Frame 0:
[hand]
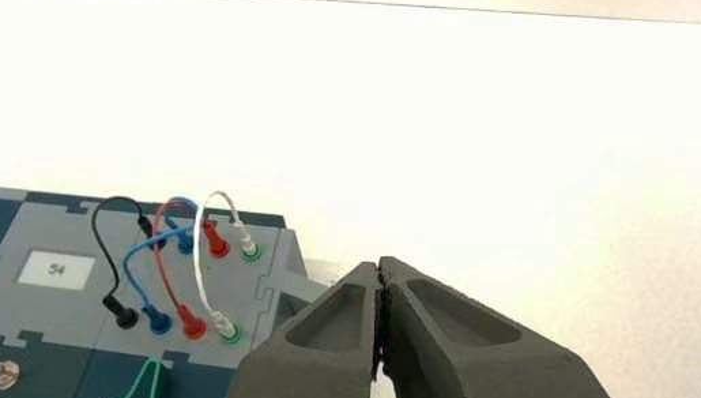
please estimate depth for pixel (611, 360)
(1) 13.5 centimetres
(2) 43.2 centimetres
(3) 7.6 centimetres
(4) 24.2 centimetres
2
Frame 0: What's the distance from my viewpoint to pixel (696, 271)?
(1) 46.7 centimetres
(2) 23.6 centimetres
1
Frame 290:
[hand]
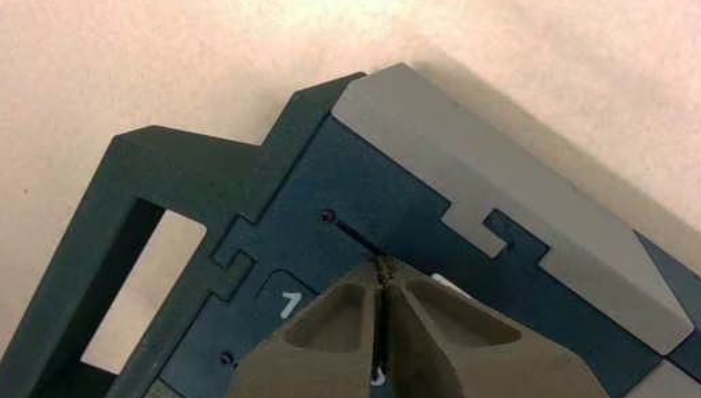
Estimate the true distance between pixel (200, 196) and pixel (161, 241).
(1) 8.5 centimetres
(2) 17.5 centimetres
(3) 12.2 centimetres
3
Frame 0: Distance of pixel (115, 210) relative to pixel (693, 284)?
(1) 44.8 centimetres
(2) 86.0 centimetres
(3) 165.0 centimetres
1
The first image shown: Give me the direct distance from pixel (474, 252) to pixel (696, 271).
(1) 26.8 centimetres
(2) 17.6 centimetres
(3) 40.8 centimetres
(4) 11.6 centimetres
2
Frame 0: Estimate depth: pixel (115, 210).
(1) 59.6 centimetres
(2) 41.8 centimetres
2
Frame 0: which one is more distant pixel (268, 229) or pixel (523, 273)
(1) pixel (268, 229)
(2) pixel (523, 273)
2
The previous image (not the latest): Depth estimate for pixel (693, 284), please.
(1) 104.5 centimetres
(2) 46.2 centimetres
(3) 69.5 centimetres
2
